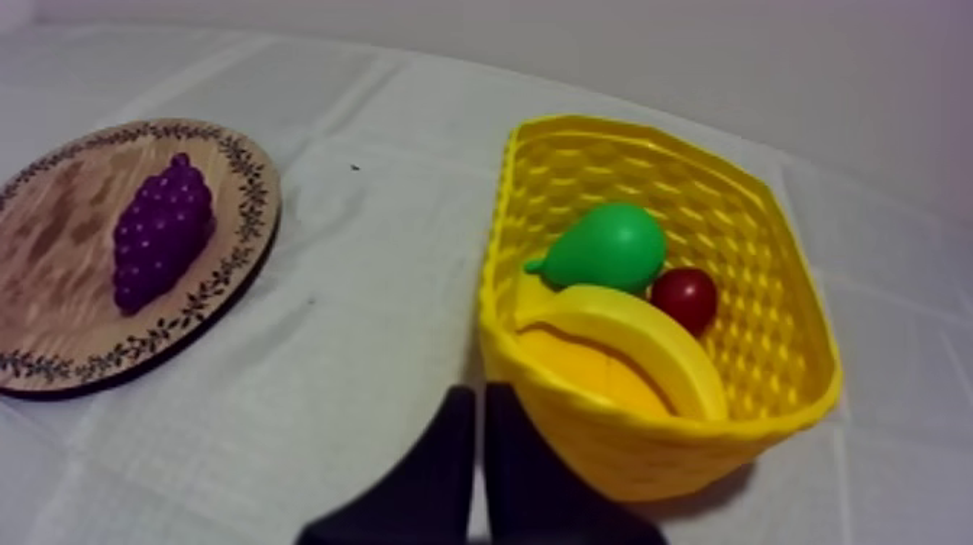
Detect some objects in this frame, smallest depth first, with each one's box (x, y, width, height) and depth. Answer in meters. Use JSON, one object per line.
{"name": "round wooden plate", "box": [0, 119, 279, 280], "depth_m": 0.282}
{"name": "yellow basket", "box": [479, 116, 362, 386], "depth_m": 0.297}
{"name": "purple toy grapes", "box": [113, 154, 101, 161], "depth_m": 0.315}
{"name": "yellow toy banana", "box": [515, 286, 212, 134], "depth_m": 0.334}
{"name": "green toy pear", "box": [524, 203, 142, 93], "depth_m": 0.344}
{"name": "red toy fruit", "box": [650, 268, 68, 68], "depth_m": 0.345}

